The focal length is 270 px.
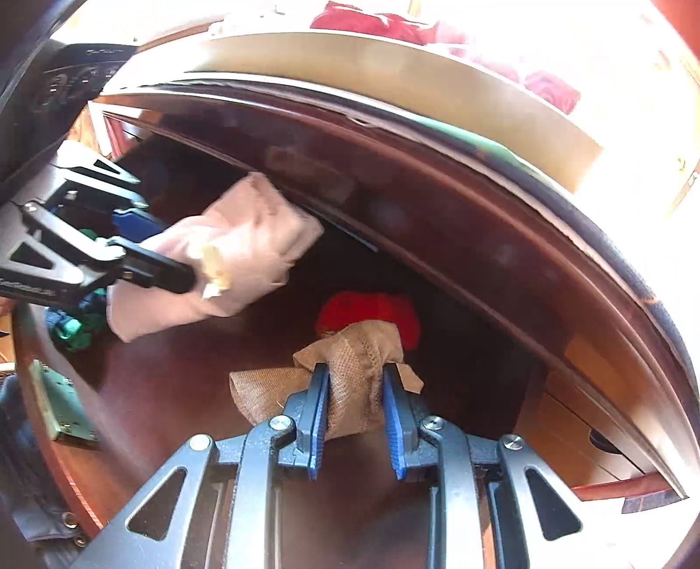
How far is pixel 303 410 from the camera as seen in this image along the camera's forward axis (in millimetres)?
77

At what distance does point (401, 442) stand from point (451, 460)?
1.6 cm

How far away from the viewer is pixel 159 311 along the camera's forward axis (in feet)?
0.411

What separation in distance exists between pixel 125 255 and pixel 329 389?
10.8 centimetres

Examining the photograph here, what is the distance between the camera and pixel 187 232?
0.385ft

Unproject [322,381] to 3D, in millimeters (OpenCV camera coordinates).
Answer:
(-11, 29, 95)

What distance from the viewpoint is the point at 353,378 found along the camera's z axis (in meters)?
0.104

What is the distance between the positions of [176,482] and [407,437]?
0.210 ft

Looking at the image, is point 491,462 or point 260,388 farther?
point 260,388

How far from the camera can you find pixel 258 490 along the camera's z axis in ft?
0.144

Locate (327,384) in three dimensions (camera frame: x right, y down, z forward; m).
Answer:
(-0.010, 0.031, 0.096)

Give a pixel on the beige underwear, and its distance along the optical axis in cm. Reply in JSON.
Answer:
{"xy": [354, 376], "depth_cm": 10.4}

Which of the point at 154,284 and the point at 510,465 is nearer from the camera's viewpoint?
the point at 510,465

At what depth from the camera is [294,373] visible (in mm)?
120

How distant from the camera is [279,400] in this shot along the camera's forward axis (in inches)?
4.30

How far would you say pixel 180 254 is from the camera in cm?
11.2

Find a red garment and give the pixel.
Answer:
[367,313]

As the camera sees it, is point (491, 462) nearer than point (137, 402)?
Yes
